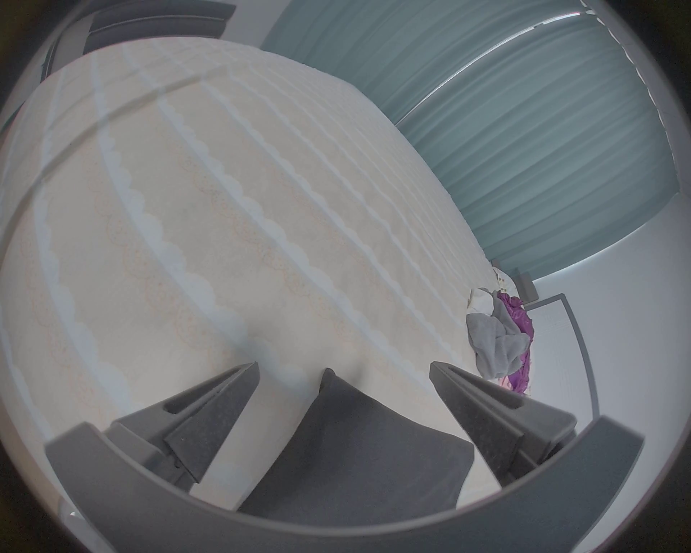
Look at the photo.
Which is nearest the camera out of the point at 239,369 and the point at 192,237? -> The point at 239,369
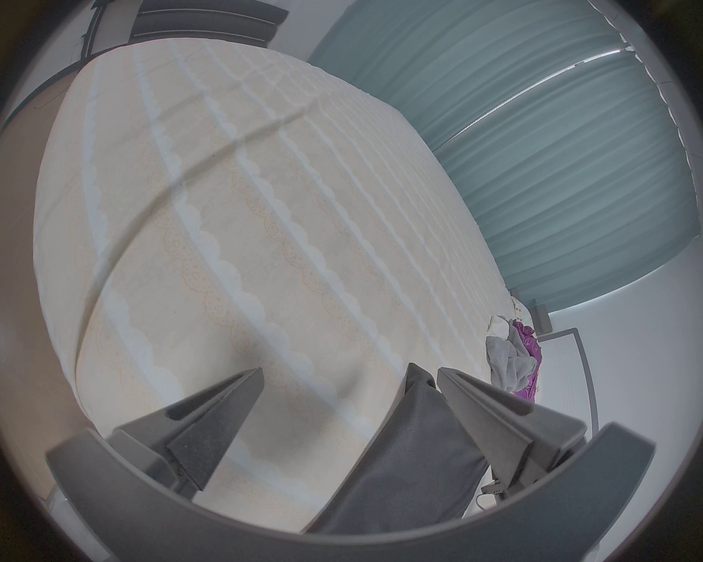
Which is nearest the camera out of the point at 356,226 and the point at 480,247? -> The point at 356,226
